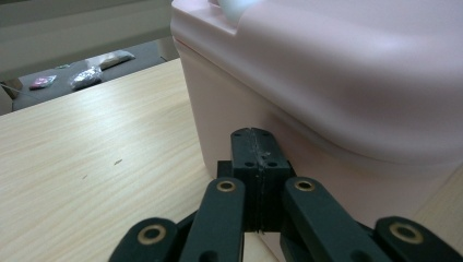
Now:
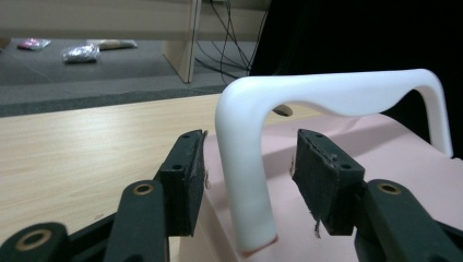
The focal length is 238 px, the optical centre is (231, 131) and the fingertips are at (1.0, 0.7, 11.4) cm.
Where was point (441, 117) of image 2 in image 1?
out of view
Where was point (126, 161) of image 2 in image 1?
[134, 116]
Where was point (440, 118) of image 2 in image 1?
out of view
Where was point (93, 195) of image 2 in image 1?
[109, 148]
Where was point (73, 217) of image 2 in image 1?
[93, 168]
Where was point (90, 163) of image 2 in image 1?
[101, 125]
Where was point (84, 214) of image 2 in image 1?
[102, 163]
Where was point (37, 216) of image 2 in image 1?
[59, 174]
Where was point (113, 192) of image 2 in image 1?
[127, 141]
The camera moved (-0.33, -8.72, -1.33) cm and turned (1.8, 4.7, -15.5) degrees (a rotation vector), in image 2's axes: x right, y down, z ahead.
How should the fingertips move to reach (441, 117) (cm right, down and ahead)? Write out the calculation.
In image 1: out of view, so can't triangulate
Depth by eye ≈ 19.3 cm
Right of the camera ≈ 17.3 cm
Down from the camera ≈ -1.1 cm
Offset = (right, down, depth) - fingertips = (17.3, -1.1, 19.3) - (1.0, 0.7, 11.4) = (16.3, -1.8, 7.9) cm
Would closing now pinch that exact spot? no
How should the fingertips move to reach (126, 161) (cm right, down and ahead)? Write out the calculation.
In image 1: (134, 116)
Lens distortion: small
Without the rotation = (134, 116) rotated by (-1.8, -4.7, 15.5) degrees = (118, 94)
Parallax in y = 94 - 161 = -67 px
Pixels from centre = 94 - 131 = -37 px
Depth = (focal length * move down - pixels from centre * move ahead) / parallax = (238 * (-8.72) - (-37) * (-1.33)) / (-67) = (-2075.36 - 49.21) / (-67) = -2124.57 / (-67) = 31.7 cm
Right of the camera ≈ -14.2 cm
Down from the camera ≈ 4.0 cm
Offset = (right, down, depth) - fingertips = (-14.2, 4.0, 31.7) - (1.0, 0.7, 11.4) = (-15.2, 3.3, 20.3) cm
Would closing now pinch that exact spot? no
